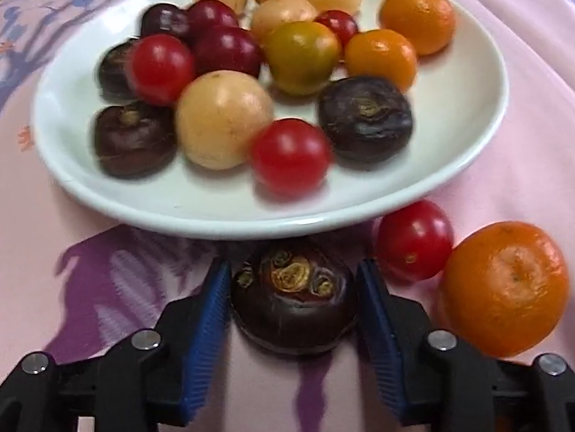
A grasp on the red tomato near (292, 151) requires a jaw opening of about 1.1in.
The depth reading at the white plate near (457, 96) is 7.1in.
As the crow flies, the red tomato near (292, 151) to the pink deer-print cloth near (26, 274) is 5.2in.
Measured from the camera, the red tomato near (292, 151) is 5.3in away.
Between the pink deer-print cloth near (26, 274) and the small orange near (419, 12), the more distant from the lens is the small orange.
